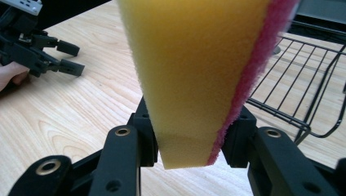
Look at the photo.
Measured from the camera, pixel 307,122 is 24.0 cm away.
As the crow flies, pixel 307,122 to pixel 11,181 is 38.5 cm.
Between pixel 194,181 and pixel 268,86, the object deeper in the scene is pixel 268,86.
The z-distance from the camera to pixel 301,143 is 21.9 cm.
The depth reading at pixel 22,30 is 28.0 cm.
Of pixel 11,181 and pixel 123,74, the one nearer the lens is pixel 11,181.
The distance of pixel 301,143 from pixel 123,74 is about 30.0 cm.
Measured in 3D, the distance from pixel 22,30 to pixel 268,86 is 40.6 cm.
